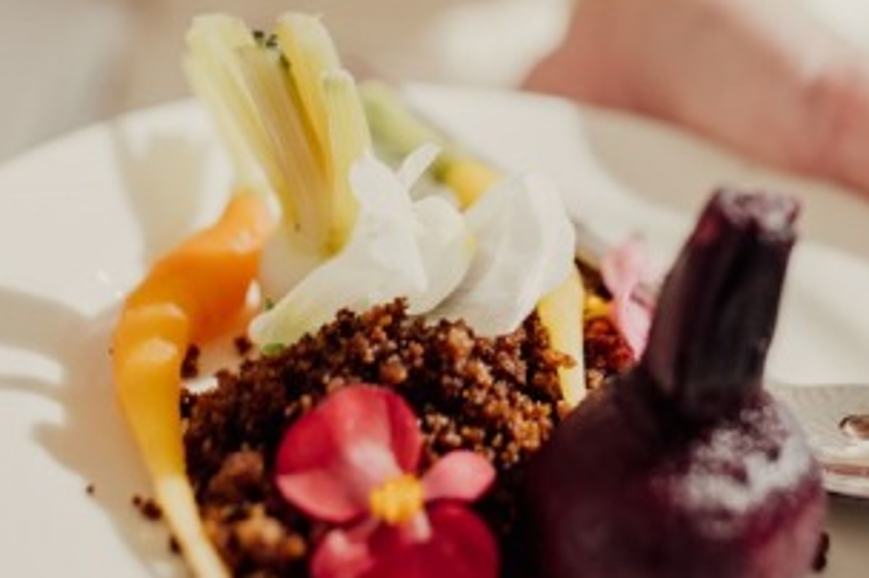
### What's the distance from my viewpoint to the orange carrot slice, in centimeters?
By my estimate, the orange carrot slice is 46.3 centimetres from the camera.

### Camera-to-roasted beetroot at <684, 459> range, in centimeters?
In camera coordinates, the roasted beetroot at <684, 459> has a depth of 43.0 centimetres.

